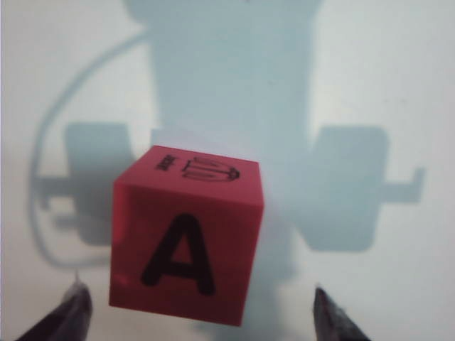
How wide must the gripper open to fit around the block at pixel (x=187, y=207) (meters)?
0.050 m
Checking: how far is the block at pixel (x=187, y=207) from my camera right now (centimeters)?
10.9 cm
